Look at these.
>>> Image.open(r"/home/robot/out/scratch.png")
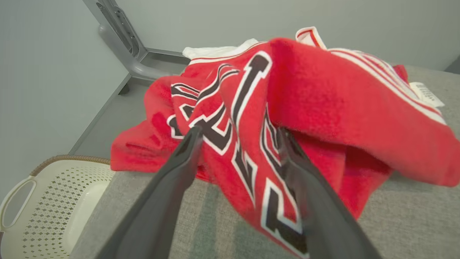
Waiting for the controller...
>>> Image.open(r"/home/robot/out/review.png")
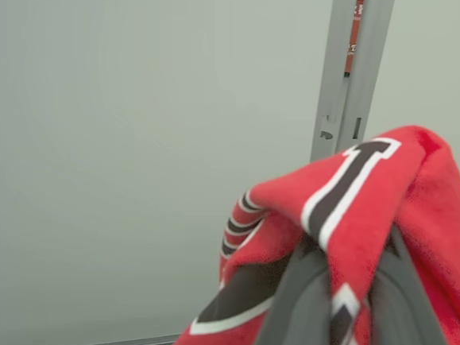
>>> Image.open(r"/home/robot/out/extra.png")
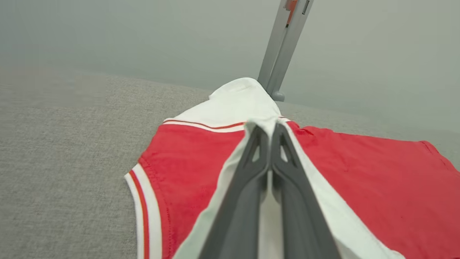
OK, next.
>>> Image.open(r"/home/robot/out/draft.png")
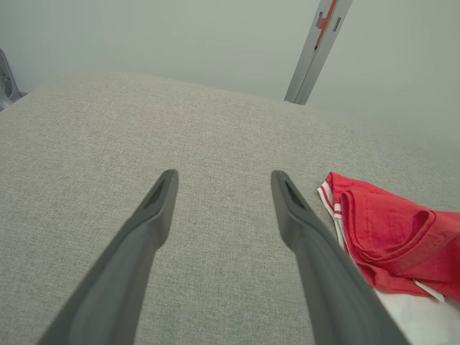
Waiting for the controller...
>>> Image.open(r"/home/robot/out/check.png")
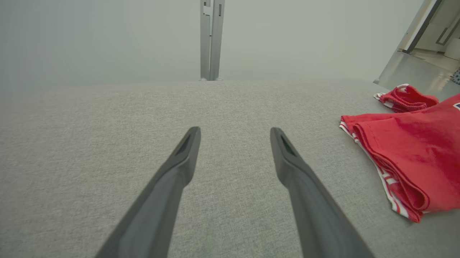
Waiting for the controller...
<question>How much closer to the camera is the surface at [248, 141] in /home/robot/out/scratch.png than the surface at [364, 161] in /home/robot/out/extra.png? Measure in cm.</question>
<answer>20.5 cm</answer>
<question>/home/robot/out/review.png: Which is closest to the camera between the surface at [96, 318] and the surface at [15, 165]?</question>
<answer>the surface at [15, 165]</answer>
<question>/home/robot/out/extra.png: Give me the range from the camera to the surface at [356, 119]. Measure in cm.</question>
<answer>39.8 cm</answer>
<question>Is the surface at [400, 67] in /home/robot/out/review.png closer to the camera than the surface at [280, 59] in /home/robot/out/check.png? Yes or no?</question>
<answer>yes</answer>
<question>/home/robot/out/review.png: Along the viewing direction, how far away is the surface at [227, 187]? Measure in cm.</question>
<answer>58.3 cm</answer>
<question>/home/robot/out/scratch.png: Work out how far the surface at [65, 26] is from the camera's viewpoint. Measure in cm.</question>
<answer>42.9 cm</answer>
